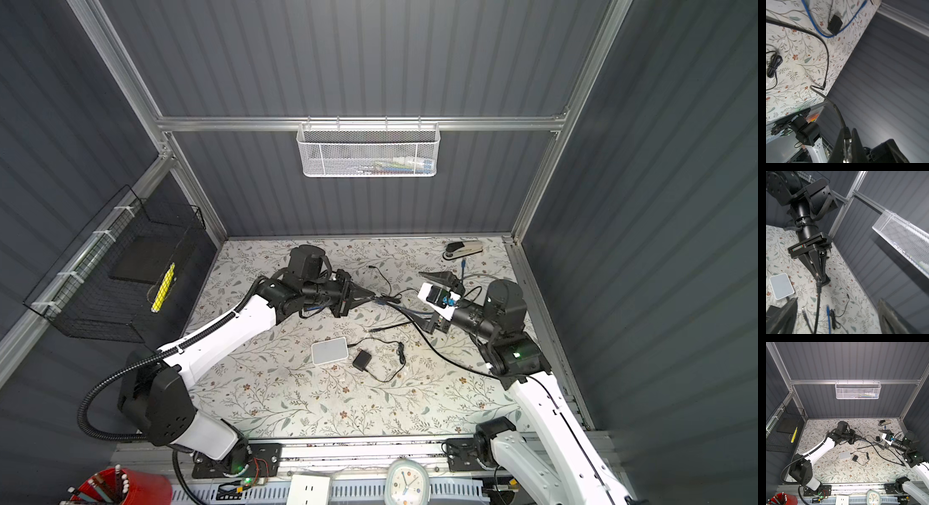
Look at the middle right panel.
What is the real-world size of the small white box at [781, 286] at its longest?
[A] 244 millimeters
[B] 104 millimeters
[C] 159 millimeters
[D] 68 millimeters
Answer:
B
Checking: how far is the small white box at [781, 286] from my camera right now?
[A] 105 millimeters
[B] 385 millimeters
[C] 55 millimeters
[D] 201 millimeters
Answer:
B
